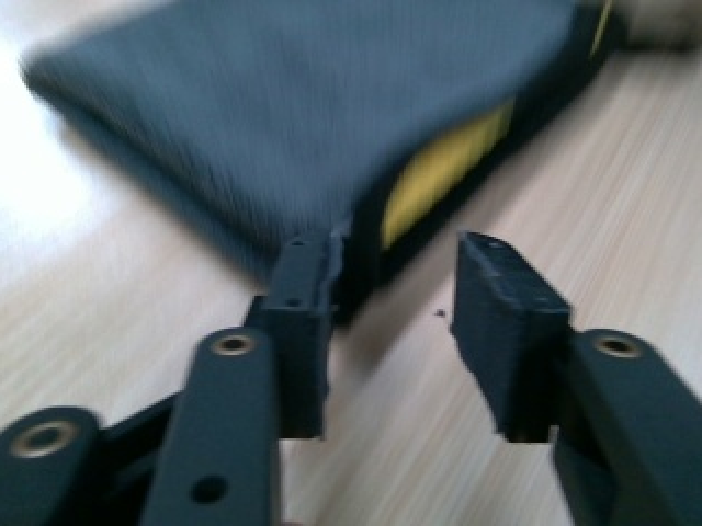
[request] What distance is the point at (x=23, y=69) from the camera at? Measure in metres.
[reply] 0.160 metres
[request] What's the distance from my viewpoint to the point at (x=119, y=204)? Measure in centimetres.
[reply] 15.5 centimetres
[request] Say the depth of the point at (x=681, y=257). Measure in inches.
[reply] 6.2 inches
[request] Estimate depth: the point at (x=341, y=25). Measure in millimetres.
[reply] 189 millimetres
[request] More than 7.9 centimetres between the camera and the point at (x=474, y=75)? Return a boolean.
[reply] True
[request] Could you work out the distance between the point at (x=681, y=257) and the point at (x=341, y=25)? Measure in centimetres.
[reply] 15.0 centimetres
